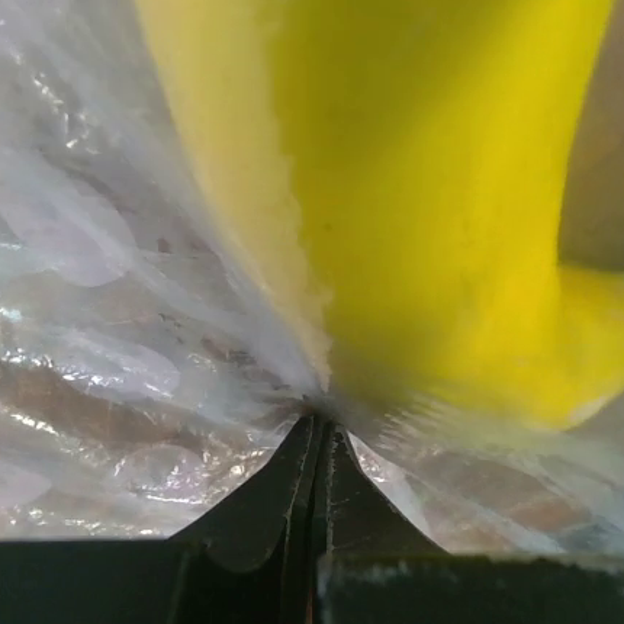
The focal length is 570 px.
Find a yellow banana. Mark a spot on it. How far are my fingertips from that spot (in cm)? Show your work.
Where the fingertips would meet: pixel (321, 430), depth ≈ 14.8 cm
Yellow banana: pixel (378, 132), depth ≈ 9.5 cm
Ahead = object depth - fingertip depth = 9.5 - 14.8 = -5.3 cm
Right of the fingertips ≈ 1.2 cm
Down from the fingertips ≈ -5.9 cm
Total distance = sqrt(ahead^2 + right^2 + down^2) = sqrt((-5.3)^2 + 1.2^2 + (-5.9)^2) = 8.0 cm
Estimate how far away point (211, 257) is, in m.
0.110
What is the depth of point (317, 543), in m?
0.076
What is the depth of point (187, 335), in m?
0.121
